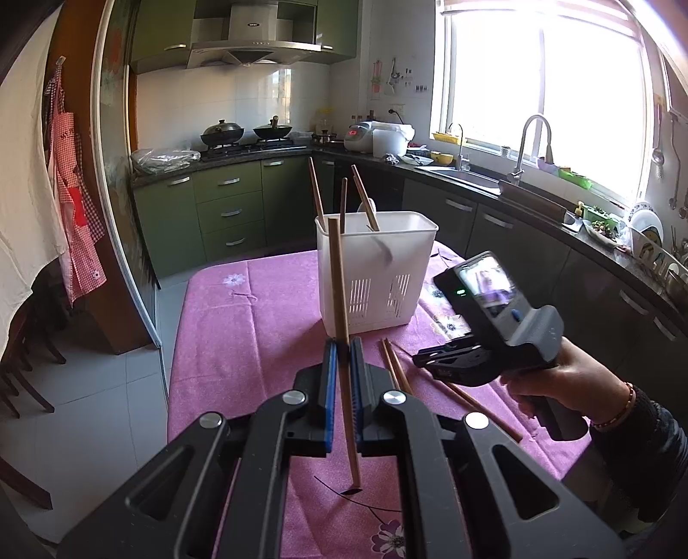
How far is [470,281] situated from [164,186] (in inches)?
67.85

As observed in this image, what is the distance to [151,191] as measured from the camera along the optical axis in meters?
1.246

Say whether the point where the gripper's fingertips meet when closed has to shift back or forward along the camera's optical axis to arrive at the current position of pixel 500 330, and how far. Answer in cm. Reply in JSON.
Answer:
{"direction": "forward", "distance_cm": 5.3}

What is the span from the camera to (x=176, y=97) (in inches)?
53.69

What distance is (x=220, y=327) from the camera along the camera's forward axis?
37.0 cm

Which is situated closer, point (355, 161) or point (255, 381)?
point (255, 381)

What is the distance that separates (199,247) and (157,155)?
0.715m

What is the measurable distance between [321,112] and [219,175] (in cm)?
124.3

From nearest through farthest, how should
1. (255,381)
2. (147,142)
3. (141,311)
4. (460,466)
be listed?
(460,466) → (255,381) → (141,311) → (147,142)

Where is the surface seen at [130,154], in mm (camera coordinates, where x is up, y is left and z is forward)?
(828, 1368, 1151)

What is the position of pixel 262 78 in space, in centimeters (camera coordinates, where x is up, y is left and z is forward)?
(171.9, 66.2, 167.0)

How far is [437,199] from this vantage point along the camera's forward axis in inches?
41.61

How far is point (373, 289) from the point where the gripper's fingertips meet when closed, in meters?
0.207

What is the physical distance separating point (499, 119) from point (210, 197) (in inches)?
75.23

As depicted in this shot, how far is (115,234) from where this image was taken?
0.803 meters

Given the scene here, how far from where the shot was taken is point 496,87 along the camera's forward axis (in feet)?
3.588

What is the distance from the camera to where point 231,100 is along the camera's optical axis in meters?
1.635

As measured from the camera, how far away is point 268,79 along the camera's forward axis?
1.712 metres

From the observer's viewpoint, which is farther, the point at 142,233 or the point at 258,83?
the point at 258,83

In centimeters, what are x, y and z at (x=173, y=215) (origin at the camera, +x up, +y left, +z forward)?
(43.0, 108.2, 142.4)

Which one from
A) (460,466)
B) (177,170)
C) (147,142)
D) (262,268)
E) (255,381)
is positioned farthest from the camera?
(147,142)

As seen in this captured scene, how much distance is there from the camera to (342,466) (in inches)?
8.53

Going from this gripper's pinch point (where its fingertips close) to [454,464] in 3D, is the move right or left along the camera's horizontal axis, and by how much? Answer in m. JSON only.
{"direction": "right", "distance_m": 0.034}

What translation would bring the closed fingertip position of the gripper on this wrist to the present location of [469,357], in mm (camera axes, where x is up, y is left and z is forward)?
(-34, -115, 81)

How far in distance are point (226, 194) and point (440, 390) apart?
171.4 cm

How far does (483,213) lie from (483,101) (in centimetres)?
101.2

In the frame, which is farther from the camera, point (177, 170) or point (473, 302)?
point (177, 170)
